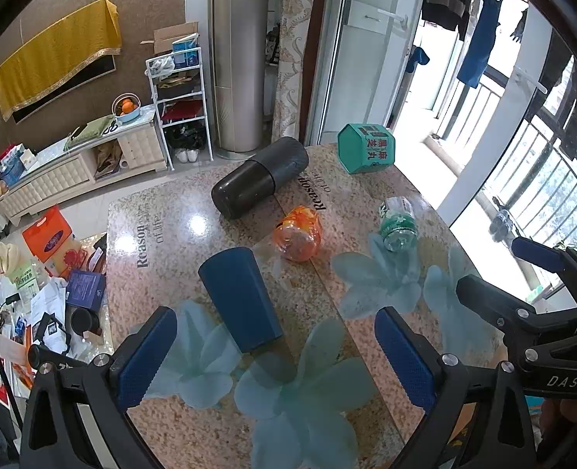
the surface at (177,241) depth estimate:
14.2 in
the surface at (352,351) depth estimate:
11.3 in
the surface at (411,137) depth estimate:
85.3 in
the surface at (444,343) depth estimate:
11.6 in
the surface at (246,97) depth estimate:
53.5 in
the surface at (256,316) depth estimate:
9.9 in
